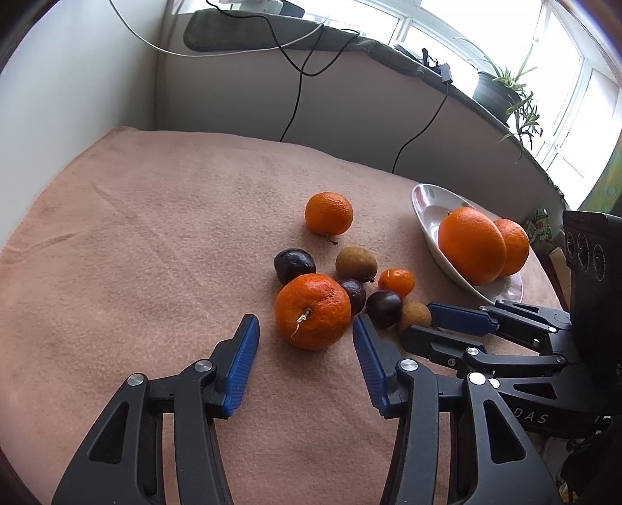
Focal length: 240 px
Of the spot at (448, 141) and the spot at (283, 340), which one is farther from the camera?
the spot at (448, 141)
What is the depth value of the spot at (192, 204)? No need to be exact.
18cm
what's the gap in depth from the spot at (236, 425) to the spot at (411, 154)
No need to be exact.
35cm
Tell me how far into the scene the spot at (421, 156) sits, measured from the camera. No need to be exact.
45cm
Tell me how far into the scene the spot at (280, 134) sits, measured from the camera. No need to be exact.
40cm
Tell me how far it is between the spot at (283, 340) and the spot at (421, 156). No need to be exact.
50cm
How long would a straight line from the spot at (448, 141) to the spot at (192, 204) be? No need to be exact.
53cm
